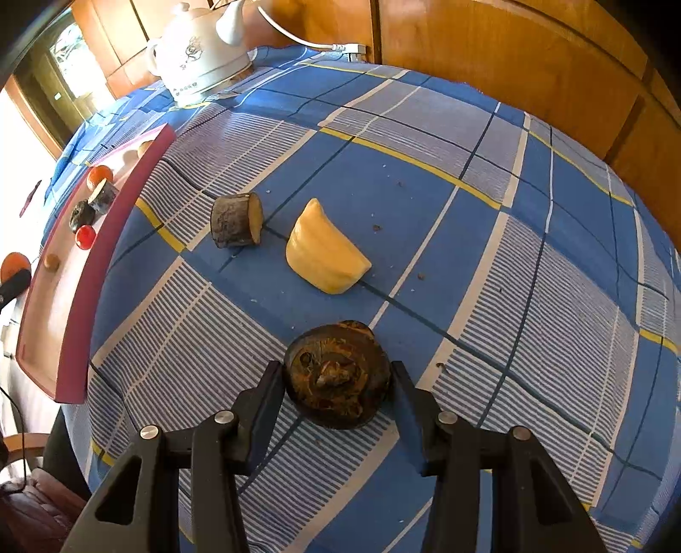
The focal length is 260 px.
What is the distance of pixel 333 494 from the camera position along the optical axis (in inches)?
3.99

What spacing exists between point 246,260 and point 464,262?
13.5 cm

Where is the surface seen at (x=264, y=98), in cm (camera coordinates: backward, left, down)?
(-23.3, 8.2, -23.2)

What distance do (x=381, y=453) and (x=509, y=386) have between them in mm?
77

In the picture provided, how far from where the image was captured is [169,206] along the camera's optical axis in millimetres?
176

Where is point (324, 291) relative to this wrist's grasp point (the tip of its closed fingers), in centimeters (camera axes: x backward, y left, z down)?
(-0.9, 0.7, -4.0)

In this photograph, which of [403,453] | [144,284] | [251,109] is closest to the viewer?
[403,453]

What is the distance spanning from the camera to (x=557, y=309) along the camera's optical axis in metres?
0.125

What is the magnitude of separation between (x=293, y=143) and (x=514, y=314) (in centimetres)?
21.3

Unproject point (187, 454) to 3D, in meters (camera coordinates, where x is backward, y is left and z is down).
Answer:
(-0.061, 0.046, 0.049)

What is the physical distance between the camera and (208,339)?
138 mm

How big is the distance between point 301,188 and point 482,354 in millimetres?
159

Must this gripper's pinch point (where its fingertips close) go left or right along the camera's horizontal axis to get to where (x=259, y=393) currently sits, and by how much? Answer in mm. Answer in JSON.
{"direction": "left", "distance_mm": 29}

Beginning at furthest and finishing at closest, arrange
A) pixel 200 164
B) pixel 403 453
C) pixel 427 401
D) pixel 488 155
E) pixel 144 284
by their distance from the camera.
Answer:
1. pixel 200 164
2. pixel 488 155
3. pixel 144 284
4. pixel 403 453
5. pixel 427 401

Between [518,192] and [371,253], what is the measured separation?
0.452 ft

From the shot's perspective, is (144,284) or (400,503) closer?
(400,503)

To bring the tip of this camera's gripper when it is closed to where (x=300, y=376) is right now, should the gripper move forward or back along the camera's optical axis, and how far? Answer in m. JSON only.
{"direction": "back", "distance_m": 0.024}

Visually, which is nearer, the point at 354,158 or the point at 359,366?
the point at 359,366

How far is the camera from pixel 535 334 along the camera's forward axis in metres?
0.122

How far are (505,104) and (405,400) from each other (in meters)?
0.361

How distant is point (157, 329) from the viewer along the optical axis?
142 mm

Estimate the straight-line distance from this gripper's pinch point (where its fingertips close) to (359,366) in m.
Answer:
0.030

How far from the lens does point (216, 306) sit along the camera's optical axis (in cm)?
14.6

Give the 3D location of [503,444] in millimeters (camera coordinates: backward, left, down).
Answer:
(-63, -56, 48)

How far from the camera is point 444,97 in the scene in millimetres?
215

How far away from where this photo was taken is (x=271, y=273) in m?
0.151

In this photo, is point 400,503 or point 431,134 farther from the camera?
point 431,134
